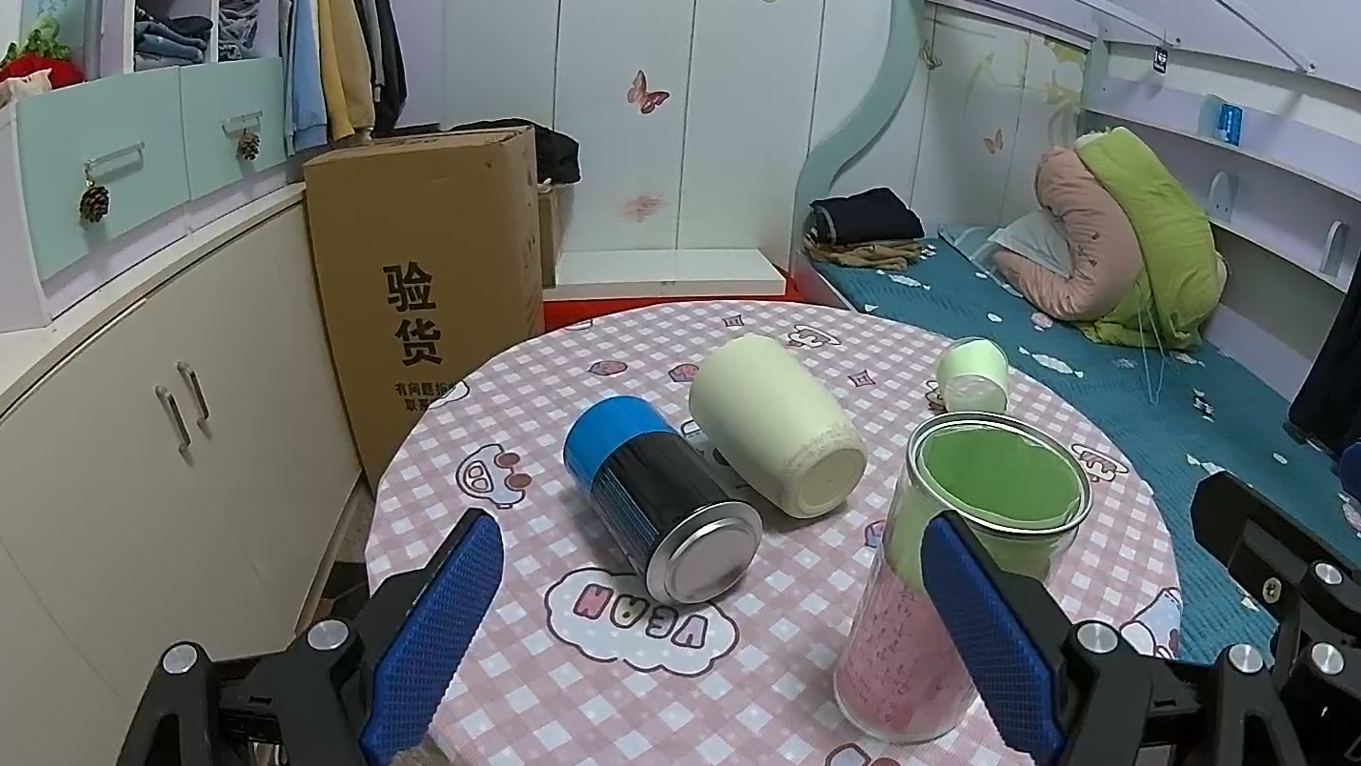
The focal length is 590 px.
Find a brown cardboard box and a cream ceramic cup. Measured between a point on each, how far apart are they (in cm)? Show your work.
Brown cardboard box: at (424, 231), depth ≈ 100.5 cm
Cream ceramic cup: at (763, 412), depth ≈ 33.5 cm
Gap in the image plane ≈ 62.9 cm
Depth gap = 100.5 − 33.5 = 67.0 cm
Total distance = √(gap in the image plane² + depth gap²) = √(62.9² + 67.0²) = 91.9 cm
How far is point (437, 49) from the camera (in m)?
1.39
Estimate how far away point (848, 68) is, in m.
1.66
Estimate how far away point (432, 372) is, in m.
1.15
